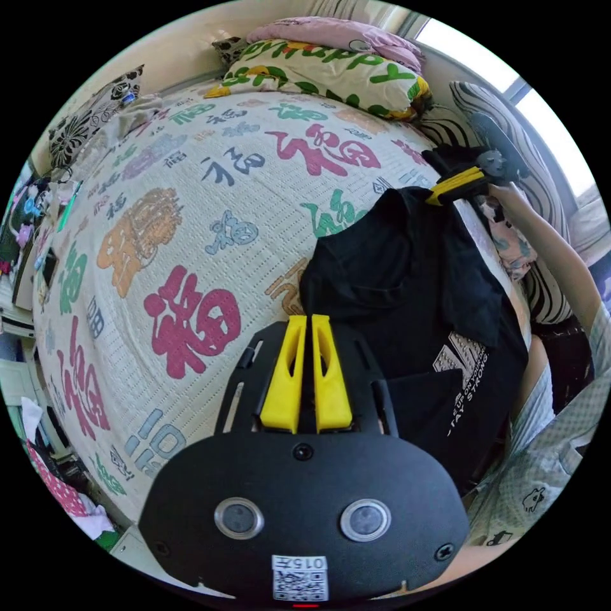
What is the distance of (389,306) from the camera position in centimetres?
24.1

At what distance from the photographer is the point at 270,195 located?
258 mm

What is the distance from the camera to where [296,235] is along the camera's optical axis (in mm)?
251

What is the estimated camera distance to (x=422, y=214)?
286 millimetres

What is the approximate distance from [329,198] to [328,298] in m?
0.183

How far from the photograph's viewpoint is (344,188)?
28.1 cm

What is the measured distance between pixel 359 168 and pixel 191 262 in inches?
14.64

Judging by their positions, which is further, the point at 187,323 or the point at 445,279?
the point at 445,279

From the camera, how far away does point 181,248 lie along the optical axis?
0.732 ft

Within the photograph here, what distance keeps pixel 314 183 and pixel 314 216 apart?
8.1 centimetres

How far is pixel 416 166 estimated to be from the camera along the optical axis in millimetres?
366

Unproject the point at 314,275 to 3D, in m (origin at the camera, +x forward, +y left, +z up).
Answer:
(0.225, -0.008, 0.045)

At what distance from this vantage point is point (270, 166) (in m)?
0.271

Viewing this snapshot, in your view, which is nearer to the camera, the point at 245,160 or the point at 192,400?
the point at 192,400

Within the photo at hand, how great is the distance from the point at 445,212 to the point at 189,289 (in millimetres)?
502

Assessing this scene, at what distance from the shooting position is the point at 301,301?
22.9 cm

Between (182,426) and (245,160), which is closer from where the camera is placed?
(182,426)

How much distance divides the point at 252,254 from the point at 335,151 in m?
0.321

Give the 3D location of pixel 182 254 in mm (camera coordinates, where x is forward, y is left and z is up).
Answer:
(222, 190, 86)

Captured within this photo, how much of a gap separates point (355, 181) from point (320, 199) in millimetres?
101

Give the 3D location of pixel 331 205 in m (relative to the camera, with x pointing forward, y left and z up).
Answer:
(0.269, -0.040, 0.179)
